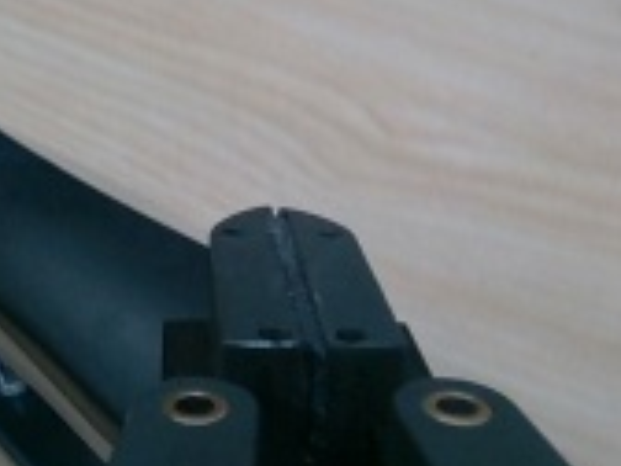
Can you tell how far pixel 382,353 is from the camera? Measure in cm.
6.6cm
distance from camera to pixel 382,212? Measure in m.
0.234m
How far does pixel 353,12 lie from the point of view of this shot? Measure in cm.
30.4cm
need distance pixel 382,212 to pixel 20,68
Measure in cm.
15.2cm
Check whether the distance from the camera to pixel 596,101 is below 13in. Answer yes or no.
Yes
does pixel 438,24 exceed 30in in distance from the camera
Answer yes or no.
No
